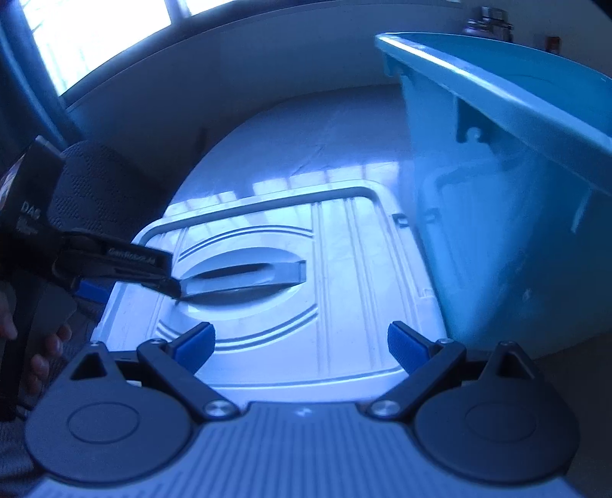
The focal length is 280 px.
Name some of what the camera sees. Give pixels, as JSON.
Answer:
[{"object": "blue bin", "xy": [509, 199]}]

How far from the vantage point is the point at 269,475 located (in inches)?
1.45

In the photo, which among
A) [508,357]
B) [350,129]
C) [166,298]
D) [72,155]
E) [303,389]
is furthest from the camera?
[72,155]

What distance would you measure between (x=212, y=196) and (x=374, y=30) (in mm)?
574

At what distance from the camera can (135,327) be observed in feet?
0.803

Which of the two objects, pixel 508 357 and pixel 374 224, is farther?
pixel 374 224

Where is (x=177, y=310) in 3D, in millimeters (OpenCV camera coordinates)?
(-119, 51, 251)

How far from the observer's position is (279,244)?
27.9cm

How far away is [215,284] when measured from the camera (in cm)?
26.2

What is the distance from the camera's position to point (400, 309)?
201mm

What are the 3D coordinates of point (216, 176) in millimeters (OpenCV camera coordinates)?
(-138, -127, 432)

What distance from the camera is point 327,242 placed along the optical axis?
0.266 metres

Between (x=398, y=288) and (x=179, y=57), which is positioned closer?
(x=398, y=288)

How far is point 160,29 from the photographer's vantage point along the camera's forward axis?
0.571 m

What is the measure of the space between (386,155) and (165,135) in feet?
2.235

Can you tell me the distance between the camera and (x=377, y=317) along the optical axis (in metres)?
0.202

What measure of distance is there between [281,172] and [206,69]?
1.607 ft

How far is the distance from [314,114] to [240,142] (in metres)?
0.161
